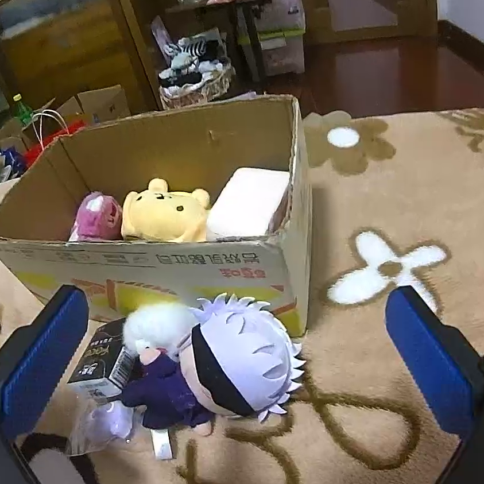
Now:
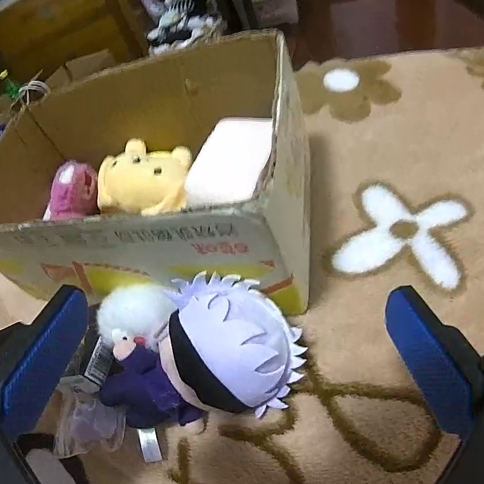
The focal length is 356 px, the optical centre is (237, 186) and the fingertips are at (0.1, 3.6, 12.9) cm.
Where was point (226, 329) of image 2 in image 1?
[241, 340]
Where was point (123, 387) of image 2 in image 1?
[145, 390]
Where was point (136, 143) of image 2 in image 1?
[159, 182]
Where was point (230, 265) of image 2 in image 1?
[248, 288]
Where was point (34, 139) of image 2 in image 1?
[64, 168]
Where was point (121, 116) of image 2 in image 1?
[147, 156]
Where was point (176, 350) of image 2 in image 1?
[197, 358]
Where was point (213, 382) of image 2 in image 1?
[228, 386]
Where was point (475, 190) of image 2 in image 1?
[455, 237]
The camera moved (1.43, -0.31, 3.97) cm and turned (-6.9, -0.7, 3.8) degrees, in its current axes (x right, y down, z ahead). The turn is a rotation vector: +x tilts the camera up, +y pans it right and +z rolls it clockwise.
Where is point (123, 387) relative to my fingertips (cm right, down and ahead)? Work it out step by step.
Match in image 1: (145, 390)
Lens distortion: noticeable, but triangulation still works here
Corrected for the turn = (145, 390) rotated by (6.9, 0.7, -3.8) degrees = (166, 341)
Parallax in y = 341 - 387 = -46 px
Pixels from centre = 341 - 186 = 155 px
Depth = (focal length * move down - pixels from centre * move ahead) / parallax = (356 * (-0.31) - 155 * 3.97) / (-46) = (-110.36 - 615.35) / (-46) = -725.71 / (-46) = 15.8 cm
Right of the camera ≈ -6.0 cm
Down from the camera ≈ 10.5 cm
Offset = (right, down, depth) - fingertips = (-6.0, 10.5, 15.8) - (0.1, 3.6, 12.9) = (-6.1, 6.9, 2.9) cm
Would the fingertips close on that exact spot? no
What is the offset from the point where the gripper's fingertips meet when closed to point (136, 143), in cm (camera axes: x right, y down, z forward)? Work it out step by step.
Match in image 1: (159, 182)
Lens distortion: too large to triangulate
Depth ≈ 29.6 cm
Right of the camera ≈ -8.7 cm
Down from the camera ≈ -3.8 cm
Offset = (right, down, depth) - fingertips = (-8.7, -3.8, 29.6) - (0.1, 3.6, 12.9) = (-8.8, -7.4, 16.7) cm
Would the fingertips close on that exact spot? no
